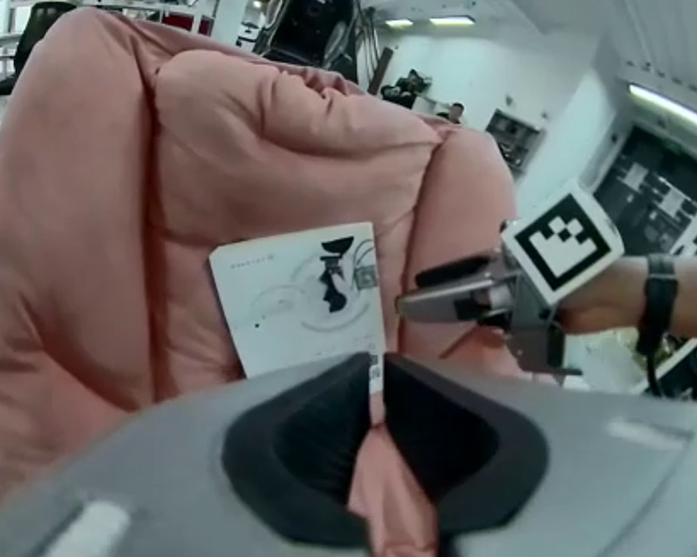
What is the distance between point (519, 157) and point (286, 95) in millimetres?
3547

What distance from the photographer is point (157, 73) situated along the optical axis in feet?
0.569

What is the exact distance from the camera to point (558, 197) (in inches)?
5.39

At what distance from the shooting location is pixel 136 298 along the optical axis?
0.214 metres

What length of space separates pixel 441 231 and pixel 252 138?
281 millimetres

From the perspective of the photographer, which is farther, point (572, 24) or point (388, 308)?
point (572, 24)

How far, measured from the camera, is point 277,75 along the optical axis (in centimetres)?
21.5

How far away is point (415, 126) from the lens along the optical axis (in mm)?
297

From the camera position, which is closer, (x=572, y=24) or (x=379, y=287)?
(x=379, y=287)

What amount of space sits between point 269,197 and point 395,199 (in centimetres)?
16.3

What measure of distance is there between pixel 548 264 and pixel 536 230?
0.025m

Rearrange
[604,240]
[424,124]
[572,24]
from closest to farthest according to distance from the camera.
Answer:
1. [604,240]
2. [424,124]
3. [572,24]

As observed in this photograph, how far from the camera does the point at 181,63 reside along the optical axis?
0.570ft

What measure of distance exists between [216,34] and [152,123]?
2.543 meters

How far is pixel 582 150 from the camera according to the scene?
260.1 centimetres

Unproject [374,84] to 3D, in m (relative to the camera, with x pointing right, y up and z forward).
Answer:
(0.426, 3.361, 3.645)

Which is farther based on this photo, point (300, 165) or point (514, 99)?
point (514, 99)

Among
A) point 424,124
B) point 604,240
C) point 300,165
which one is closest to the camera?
point 604,240

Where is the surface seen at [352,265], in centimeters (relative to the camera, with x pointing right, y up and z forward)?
(0.5, 1.6, 32.1)

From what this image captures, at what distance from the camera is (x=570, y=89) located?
188.2 centimetres

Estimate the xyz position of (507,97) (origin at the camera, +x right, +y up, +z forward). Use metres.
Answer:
(2.203, 2.428, 2.600)

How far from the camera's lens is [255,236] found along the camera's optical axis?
27.0 centimetres

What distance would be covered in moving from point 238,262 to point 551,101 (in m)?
3.829
